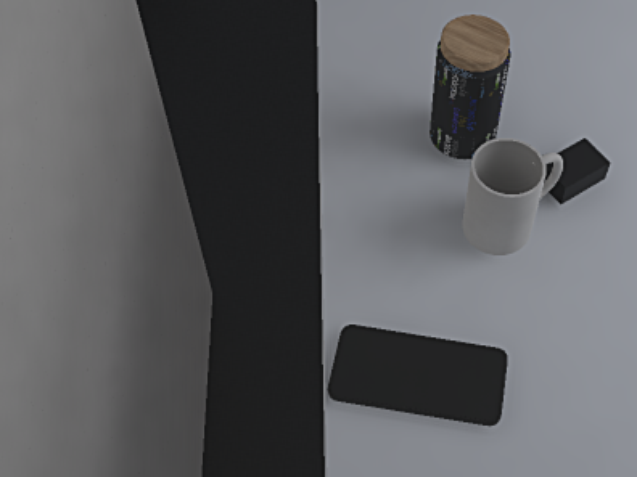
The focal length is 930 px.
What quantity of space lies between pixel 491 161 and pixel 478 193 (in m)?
0.058

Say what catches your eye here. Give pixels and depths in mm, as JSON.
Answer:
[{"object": "mug", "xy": [505, 174], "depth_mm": 935}, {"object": "box", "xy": [578, 171], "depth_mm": 956}, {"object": "jar", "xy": [468, 84], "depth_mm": 902}]

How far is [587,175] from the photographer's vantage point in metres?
0.953

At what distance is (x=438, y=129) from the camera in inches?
38.75

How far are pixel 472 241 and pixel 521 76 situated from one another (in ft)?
0.819

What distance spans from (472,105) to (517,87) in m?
0.163

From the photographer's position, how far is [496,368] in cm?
85.9

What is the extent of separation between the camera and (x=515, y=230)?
0.902m

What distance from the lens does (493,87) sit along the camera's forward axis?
0.911m

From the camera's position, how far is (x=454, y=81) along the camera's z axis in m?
0.907

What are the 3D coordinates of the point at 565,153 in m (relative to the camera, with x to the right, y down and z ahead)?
(0.264, -0.091, 0.969)

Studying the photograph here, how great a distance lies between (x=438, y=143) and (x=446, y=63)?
0.120 metres

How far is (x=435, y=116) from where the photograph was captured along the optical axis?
38.50 inches

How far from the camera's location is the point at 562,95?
105.4 centimetres

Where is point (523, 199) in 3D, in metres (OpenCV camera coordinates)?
(0.193, -0.036, 0.859)
